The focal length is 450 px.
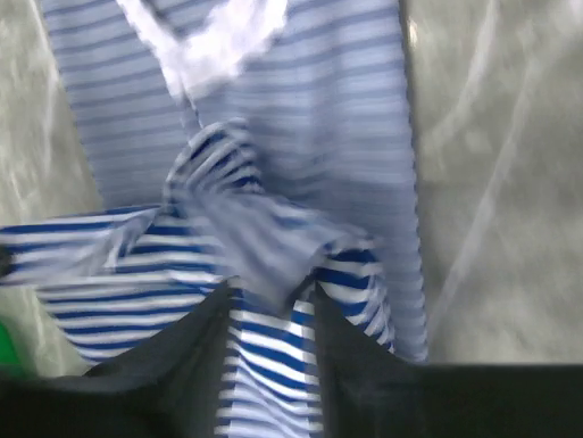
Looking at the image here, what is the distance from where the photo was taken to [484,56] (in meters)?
0.168

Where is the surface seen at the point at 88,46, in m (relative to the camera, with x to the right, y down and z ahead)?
(-0.113, -0.096, 0.246)

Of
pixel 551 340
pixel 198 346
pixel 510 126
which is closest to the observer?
pixel 198 346

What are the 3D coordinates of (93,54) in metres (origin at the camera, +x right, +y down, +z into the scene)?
(-0.110, -0.091, 0.247)

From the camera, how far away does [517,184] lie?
178 millimetres

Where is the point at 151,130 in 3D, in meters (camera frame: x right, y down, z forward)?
(-0.078, -0.049, 0.248)

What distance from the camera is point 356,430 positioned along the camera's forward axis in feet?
0.207

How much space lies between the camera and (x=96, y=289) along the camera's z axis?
199mm

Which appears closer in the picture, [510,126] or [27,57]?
[510,126]

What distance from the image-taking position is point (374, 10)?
178 mm

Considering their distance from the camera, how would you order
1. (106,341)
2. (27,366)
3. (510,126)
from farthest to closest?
(27,366) > (106,341) > (510,126)

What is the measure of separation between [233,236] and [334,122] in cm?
7.0

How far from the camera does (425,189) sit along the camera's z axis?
194 mm

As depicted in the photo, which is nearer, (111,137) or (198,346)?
(198,346)

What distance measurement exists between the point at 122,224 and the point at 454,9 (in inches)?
6.13

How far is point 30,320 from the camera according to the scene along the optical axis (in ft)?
1.239

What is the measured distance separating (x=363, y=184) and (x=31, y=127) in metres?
0.225

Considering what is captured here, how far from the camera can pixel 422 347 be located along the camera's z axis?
220 millimetres

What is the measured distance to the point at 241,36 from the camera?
203 millimetres

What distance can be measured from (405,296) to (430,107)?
0.290 ft

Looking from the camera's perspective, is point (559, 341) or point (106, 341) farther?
point (106, 341)

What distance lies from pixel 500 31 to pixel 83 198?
0.255 m
